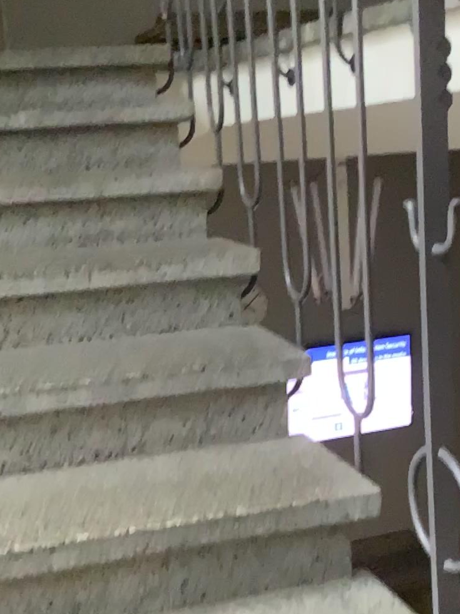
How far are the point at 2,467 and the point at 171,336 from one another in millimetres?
380

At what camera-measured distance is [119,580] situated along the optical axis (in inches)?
58.9

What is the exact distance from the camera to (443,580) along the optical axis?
1404 millimetres

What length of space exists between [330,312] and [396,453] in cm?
30

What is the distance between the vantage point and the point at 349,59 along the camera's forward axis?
2.32 m

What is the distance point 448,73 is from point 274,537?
29.4 inches

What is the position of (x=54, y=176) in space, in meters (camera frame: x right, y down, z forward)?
(-0.42, -0.31, 2.39)

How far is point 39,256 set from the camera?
6.84 feet

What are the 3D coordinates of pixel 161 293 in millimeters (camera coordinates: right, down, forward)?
(-144, -27, 2112)

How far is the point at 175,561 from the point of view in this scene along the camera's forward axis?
1511 millimetres

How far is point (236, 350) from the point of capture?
5.90ft

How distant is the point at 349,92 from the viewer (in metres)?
2.55

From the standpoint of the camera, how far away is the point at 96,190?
92.3 inches

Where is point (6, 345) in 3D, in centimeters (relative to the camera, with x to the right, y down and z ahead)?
(-42, 7, 188)

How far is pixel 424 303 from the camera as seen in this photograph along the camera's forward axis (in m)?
1.37
